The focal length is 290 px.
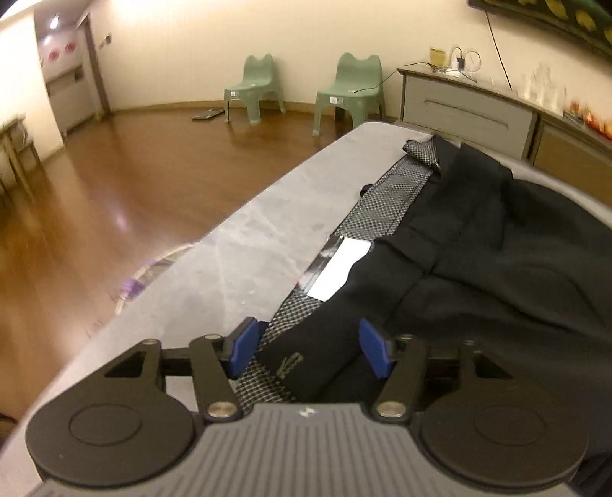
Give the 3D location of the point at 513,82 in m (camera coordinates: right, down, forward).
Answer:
(1.052, -0.916, 0.973)

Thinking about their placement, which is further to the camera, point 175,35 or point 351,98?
point 175,35

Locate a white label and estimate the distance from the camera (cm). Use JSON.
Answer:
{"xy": [340, 268], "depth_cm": 20.3}

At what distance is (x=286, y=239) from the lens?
238 millimetres

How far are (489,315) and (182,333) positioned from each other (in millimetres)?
200

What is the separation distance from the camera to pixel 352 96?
4.151 ft

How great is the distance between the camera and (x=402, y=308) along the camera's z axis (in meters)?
0.165

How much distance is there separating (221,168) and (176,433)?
4.477ft

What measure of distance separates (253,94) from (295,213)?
5.843 ft

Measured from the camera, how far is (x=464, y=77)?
3.233 feet

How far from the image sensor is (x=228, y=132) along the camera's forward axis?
1.622 m

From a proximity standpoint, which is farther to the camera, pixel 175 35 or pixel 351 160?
pixel 175 35

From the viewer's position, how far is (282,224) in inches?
9.88

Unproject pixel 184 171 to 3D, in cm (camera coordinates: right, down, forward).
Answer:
(-62.3, -43.9, 128.3)

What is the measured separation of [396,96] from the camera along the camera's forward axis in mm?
1441

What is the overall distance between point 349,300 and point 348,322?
14mm

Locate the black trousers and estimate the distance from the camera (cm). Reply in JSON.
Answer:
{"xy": [497, 249], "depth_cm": 19.2}

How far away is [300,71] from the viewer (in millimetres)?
1650
